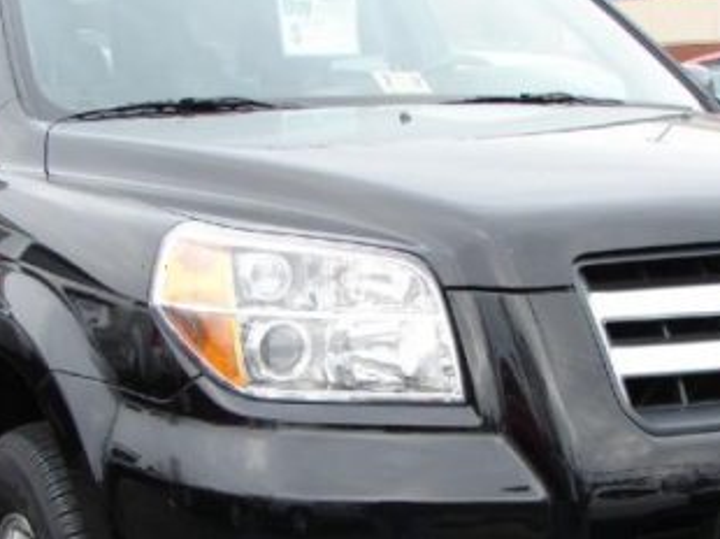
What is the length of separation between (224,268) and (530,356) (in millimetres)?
503

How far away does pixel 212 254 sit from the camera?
2332mm

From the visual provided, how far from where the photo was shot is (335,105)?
3204 millimetres

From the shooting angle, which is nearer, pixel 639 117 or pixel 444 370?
pixel 444 370

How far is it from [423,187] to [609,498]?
0.60 metres

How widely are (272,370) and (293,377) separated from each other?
3cm

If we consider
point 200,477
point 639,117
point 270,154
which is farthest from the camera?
point 639,117

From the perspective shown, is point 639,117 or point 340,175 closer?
point 340,175

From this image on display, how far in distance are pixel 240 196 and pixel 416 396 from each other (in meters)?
0.50

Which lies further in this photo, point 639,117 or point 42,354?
point 639,117

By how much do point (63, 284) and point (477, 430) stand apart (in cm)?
83

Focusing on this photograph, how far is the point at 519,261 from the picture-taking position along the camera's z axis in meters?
2.23

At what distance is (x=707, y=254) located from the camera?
2.32 metres

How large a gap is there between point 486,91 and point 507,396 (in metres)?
1.46

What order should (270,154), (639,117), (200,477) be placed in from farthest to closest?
(639,117) → (270,154) → (200,477)

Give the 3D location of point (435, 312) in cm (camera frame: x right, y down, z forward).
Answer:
(12, 7, 223)

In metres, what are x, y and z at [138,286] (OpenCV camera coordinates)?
(-0.36, 0.03, 2.38)

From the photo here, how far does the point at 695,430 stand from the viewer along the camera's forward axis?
221cm

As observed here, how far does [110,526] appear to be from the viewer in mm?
2312

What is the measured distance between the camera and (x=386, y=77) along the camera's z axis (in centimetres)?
347

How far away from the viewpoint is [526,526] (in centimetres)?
211

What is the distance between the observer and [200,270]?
2325mm

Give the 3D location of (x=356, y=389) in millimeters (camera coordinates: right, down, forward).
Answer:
(-5, 181, 2210)
